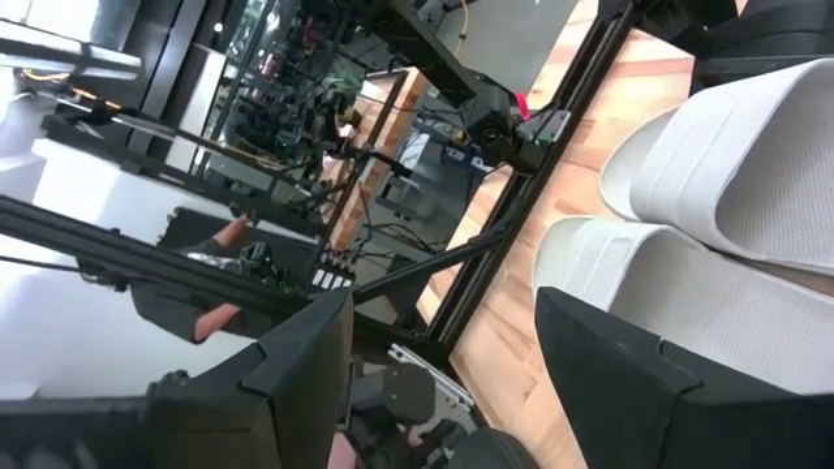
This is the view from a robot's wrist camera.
**Question:** Do we move right or left to line up with the grey slides at [730, 196]?
**Answer:** Right

